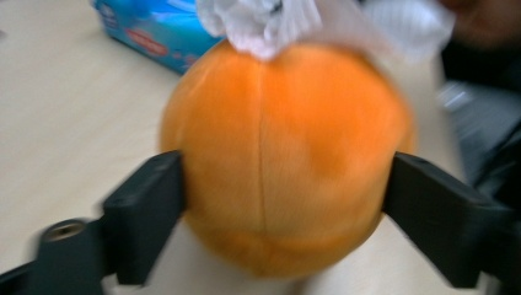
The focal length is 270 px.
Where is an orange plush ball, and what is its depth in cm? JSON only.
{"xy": [288, 128], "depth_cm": 8.2}
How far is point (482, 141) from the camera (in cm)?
113.7
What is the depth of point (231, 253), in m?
0.089
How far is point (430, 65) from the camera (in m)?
0.336
